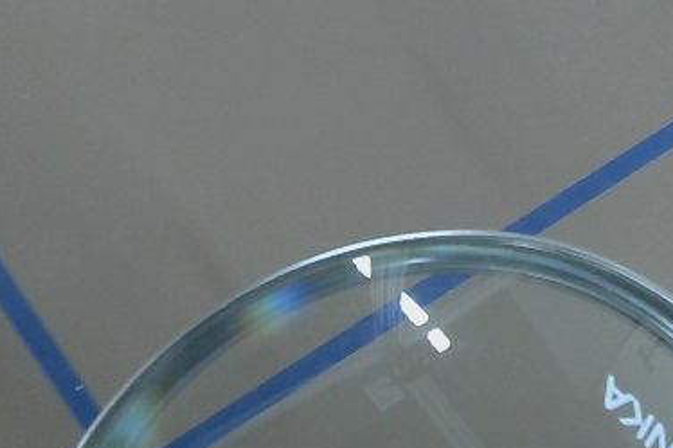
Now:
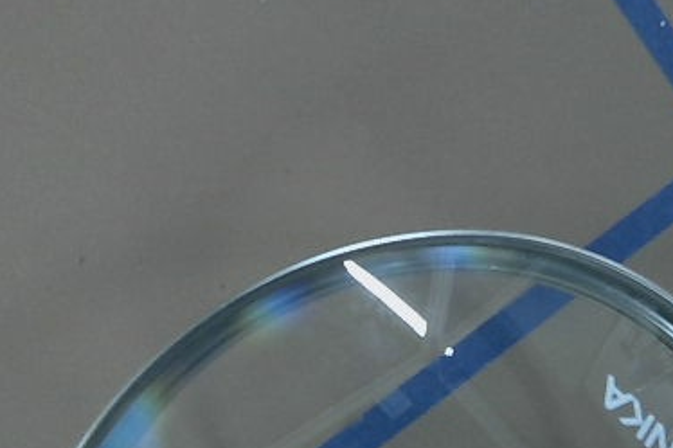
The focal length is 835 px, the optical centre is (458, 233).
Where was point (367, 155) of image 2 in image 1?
out of view
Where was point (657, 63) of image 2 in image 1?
[72, 416]
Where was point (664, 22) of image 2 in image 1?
[81, 387]
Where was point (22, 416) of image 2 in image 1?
out of view
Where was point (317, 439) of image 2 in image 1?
out of view
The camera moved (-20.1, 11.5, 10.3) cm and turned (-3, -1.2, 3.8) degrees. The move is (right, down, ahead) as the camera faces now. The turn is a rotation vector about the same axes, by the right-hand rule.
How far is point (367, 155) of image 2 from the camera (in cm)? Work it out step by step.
In image 1: out of view, so can't triangulate
Estimated depth ≈ 23.0 cm
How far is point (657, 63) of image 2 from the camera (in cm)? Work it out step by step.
In image 1: (72, 416)
Lens distortion: small
Without the rotation = (72, 416) rotated by (3, 1.2, -3.8) degrees = (108, 393)
Shift in x = 108 − 657 = -549 px
Pixels from centre = 108 − 458 = -350 px
Depth = (focal length × move right − pixels from centre × move ahead) ÷ shift = (835 × (-20.1) − (-350) × 10.3) ÷ (-549) = (-16783.5 − (-3605)) ÷ (-549) = -13178.5 ÷ (-549) = 24.0 cm
